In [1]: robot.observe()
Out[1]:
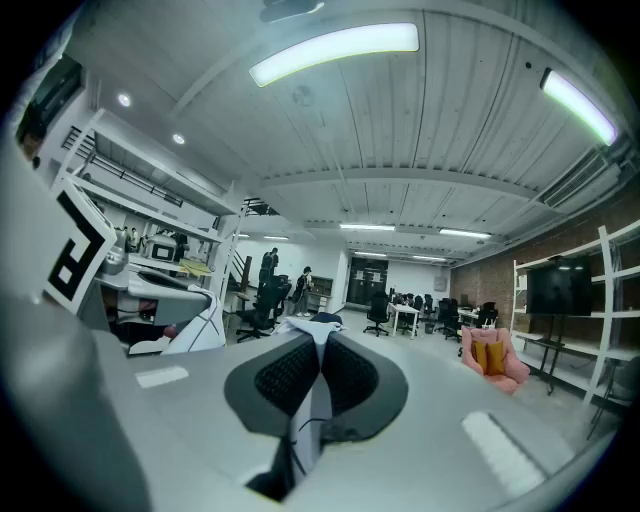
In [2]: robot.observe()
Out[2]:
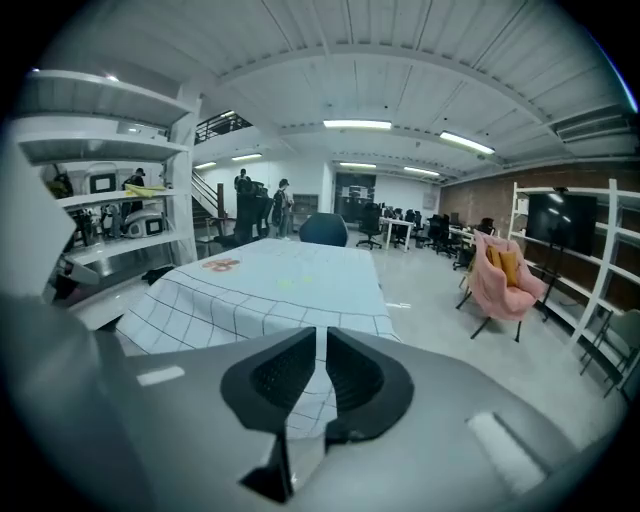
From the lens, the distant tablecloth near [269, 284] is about 0.39 metres away.
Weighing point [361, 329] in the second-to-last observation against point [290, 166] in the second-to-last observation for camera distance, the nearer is point [290, 166] in the second-to-last observation.
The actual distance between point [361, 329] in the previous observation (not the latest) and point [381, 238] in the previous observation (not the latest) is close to 2.79 metres.
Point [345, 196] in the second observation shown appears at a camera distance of 5.04 metres.
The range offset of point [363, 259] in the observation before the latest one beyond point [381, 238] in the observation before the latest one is 0.95 metres.
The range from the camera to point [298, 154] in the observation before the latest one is 1.93 metres.
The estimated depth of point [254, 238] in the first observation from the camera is 6.10 metres.
